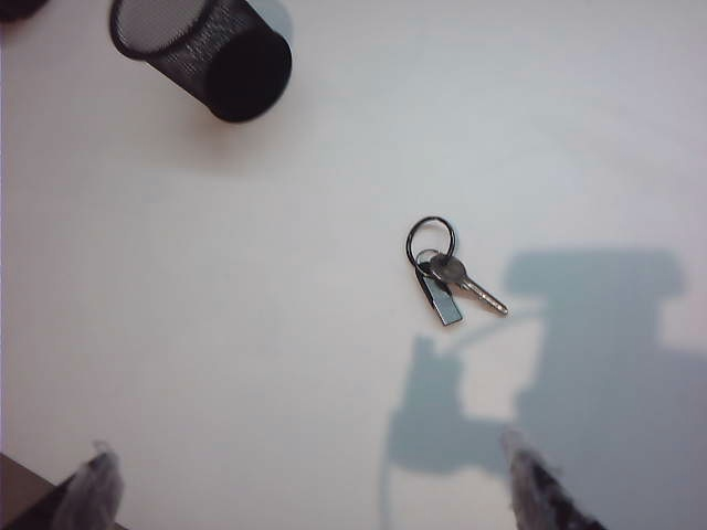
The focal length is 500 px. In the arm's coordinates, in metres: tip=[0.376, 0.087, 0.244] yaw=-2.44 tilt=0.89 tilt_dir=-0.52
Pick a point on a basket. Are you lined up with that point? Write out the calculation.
Basket: pixel (204, 50)
Going straight down, the gripper lands at: (494, 424)
Error right in the image ≈ -0.163 m
Error up in the image ≈ 0.232 m
Image right, in the arm's axes = (cos(yaw), sin(yaw)) = (cos(-2.44), sin(-2.44)) = (-0.764, -0.645)
Image up, in the arm's axes = (-sin(yaw), cos(yaw)) = (0.645, -0.764)
Move = error right × image right + error up × image up = -0.163 × (-0.764, -0.645) + 0.232 × (0.645, -0.764) = (0.274, -0.072) m
Target = tip + move = (0.376, 0.087) + (0.274, -0.072) = (0.650, 0.015) m
Length of the move = √(0.274² + (-0.072)²) = 0.283 m
Lined up (within 0.02 m)? 0.283 ≥ 0.02, so no
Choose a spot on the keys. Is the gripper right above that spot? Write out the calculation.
Keys: pixel (442, 271)
Going straight down, the gripper lands at: (494, 424)
Error right in the image ≈ -0.024 m
Error up in the image ≈ 0.089 m
Image right, in the arm's axes = (cos(yaw), sin(yaw)) = (cos(-2.44), sin(-2.44)) = (-0.764, -0.645)
Image up, in the arm's axes = (-sin(yaw), cos(yaw)) = (0.645, -0.764)
Move = error right × image right + error up × image up = -0.024 × (-0.764, -0.645) + 0.089 × (0.645, -0.764) = (0.076, -0.053) m
Target = tip + move = (0.376, 0.087) + (0.076, -0.053) = (0.452, 0.034) m
Length of the move = √(0.076² + (-0.053)²) = 0.093 m
Lined up (within 0.02 m)? 0.093 ≥ 0.02, so no
